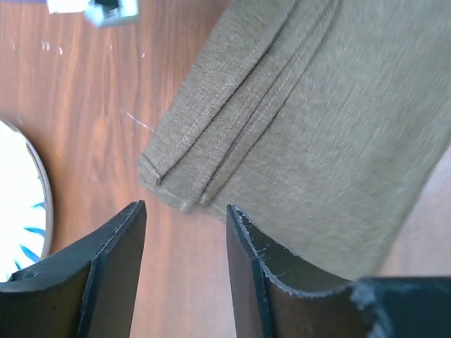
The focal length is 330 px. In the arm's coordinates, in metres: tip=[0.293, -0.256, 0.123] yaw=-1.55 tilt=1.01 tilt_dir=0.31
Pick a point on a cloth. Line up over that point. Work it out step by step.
Cloth: at (317, 110)
Spot straight below the gripper: (248, 204)
Error right in the picture ≈ 0.051 m
Error up in the picture ≈ 0.066 m
Picture right, in the arm's axes = (cos(yaw), sin(yaw)) = (cos(-1.55), sin(-1.55)) = (0.021, -1.000)
Picture up, in the arm's axes = (-sin(yaw), cos(yaw)) = (1.000, 0.021)
Move = error right · picture right + error up · picture up = 0.051 · (0.021, -1.000) + 0.066 · (1.000, 0.021) = (0.067, -0.050) m
Goal = tip + move = (0.293, -0.256) + (0.067, -0.050) = (0.360, -0.306) m
Distance to move = √(0.067² + (-0.050)²) = 0.084 m
Lined up already (within 0.02 m)? 0.084 ≥ 0.02, so no
